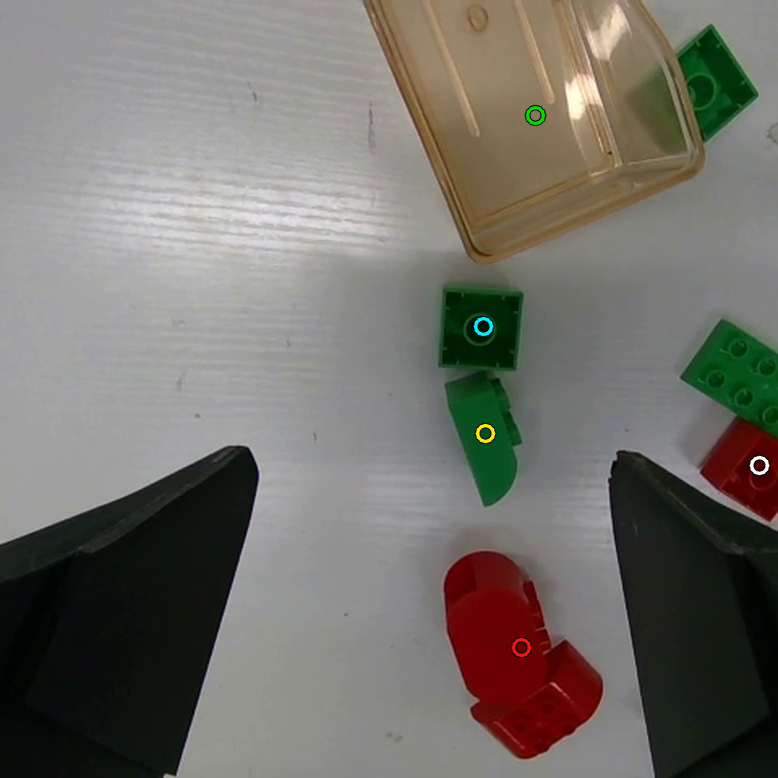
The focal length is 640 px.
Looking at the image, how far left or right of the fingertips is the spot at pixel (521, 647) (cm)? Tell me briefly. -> Probably 3.9 centimetres to the right.
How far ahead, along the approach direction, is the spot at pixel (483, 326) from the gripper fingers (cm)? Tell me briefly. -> Something like 9.9 centimetres.
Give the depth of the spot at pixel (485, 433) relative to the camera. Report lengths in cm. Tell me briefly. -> That's 25.3 centimetres.
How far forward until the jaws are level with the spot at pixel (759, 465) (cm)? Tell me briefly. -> 7.0 centimetres along the approach axis.
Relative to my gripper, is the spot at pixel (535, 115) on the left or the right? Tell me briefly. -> I'm going with right.
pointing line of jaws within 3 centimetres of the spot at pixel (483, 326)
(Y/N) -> N
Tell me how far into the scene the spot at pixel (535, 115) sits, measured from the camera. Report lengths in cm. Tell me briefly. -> Roughly 24.9 centimetres from the viewpoint.
